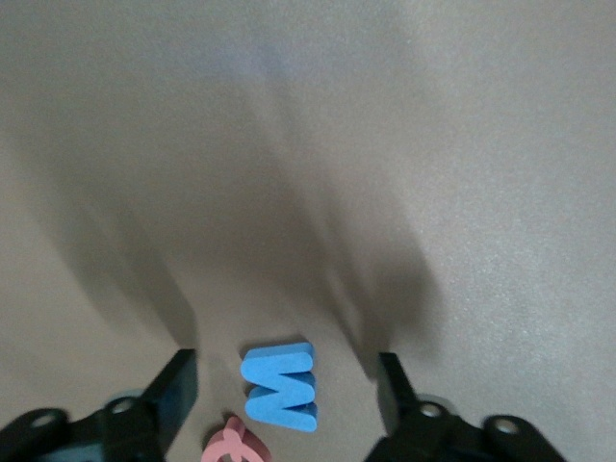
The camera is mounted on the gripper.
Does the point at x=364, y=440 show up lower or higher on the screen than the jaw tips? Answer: lower
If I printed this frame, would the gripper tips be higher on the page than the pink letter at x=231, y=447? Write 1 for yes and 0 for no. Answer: 1
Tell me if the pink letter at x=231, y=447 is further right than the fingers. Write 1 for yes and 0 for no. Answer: 0
